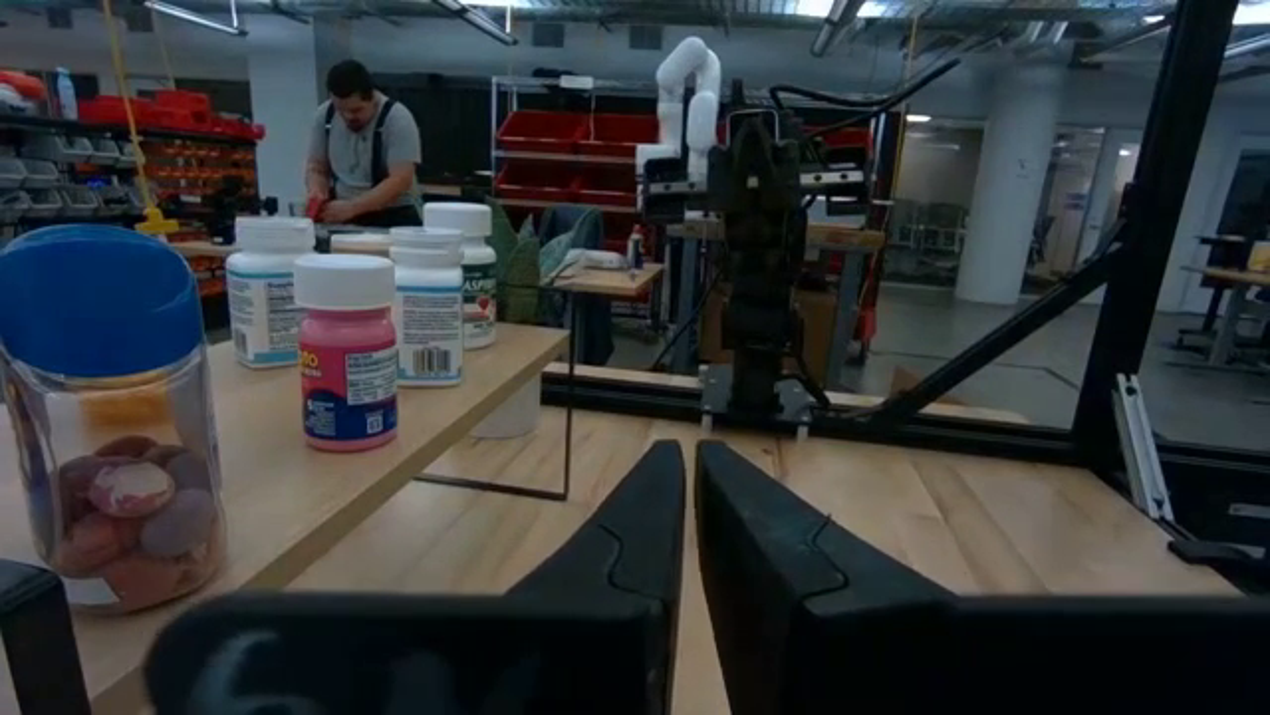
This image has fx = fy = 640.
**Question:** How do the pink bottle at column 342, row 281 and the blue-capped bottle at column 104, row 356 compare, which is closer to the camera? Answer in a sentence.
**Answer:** It's the blue-capped bottle.

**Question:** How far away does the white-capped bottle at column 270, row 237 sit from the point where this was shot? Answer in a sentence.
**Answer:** The camera is 36 centimetres from the white-capped bottle at column 270, row 237.

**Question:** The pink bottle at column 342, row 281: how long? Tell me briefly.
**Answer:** around 8 centimetres

